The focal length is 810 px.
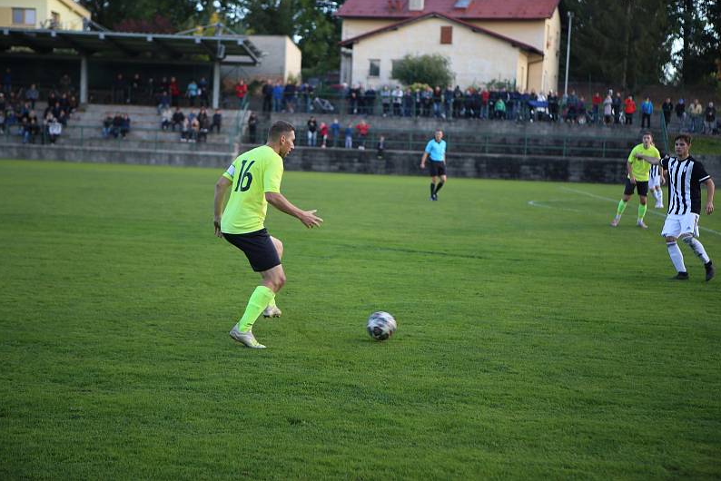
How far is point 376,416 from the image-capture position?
16.0ft

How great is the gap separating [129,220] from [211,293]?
6.85m

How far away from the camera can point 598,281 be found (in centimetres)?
1000

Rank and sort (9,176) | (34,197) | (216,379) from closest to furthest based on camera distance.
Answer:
(216,379)
(34,197)
(9,176)

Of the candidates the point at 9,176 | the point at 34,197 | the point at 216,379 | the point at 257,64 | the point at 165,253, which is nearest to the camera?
the point at 216,379

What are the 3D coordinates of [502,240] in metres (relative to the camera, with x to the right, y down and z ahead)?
(2.40, 0.01, 13.69)

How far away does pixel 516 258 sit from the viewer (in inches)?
463

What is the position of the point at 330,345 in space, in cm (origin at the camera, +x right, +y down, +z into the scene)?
(-24, 85, 658)

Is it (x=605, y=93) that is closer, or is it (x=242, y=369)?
(x=242, y=369)

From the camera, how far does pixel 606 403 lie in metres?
5.23

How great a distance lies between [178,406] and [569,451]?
2.33 meters

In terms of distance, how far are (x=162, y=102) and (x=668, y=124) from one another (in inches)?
994

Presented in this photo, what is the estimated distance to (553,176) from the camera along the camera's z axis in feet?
115

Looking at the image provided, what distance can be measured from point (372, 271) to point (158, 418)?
5692 millimetres

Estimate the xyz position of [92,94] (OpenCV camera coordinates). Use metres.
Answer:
(-15.52, -8.43, 46.82)

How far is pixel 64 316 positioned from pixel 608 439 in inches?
194

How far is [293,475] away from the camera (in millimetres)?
4036

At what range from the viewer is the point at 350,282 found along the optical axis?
31.1ft

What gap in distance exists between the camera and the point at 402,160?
35998 mm

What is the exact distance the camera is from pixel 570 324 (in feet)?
24.7

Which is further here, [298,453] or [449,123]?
[449,123]

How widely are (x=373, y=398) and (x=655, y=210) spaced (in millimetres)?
17961

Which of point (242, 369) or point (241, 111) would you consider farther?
point (241, 111)
